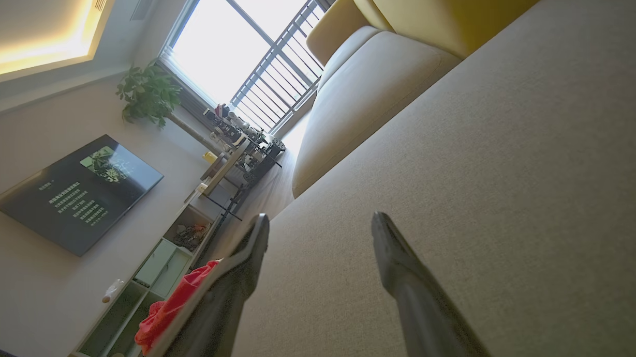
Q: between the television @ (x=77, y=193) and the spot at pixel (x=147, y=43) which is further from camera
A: The spot at pixel (x=147, y=43)
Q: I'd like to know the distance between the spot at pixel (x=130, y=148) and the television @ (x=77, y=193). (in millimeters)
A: 885mm
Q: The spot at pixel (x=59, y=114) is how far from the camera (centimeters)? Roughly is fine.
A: 260cm
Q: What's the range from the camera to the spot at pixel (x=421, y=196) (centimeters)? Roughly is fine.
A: 25cm
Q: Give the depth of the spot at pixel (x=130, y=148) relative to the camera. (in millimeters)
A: 2968mm
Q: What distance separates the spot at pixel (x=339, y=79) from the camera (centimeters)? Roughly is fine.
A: 129cm
